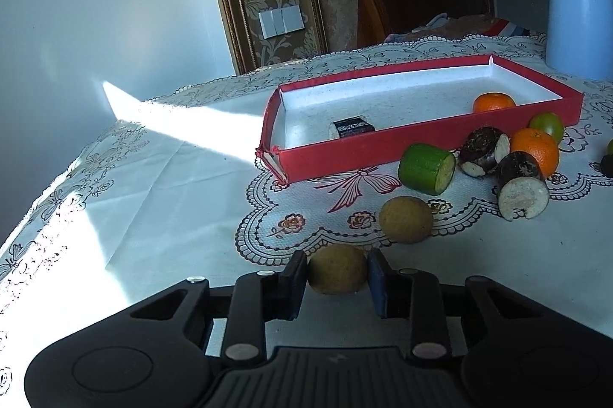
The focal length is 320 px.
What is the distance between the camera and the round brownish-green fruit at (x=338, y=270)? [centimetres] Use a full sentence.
From the lens, the round brownish-green fruit at (x=338, y=270) is about 14 centimetres away.

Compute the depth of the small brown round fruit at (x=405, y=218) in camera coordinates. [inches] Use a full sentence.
Seen from the camera, the small brown round fruit at (x=405, y=218) lies at a depth of 7 inches.

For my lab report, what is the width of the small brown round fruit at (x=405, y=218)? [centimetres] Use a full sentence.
The physical width of the small brown round fruit at (x=405, y=218) comes out to 3 centimetres.

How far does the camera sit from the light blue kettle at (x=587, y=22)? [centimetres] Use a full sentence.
From where the picture was taken, the light blue kettle at (x=587, y=22) is about 35 centimetres away.

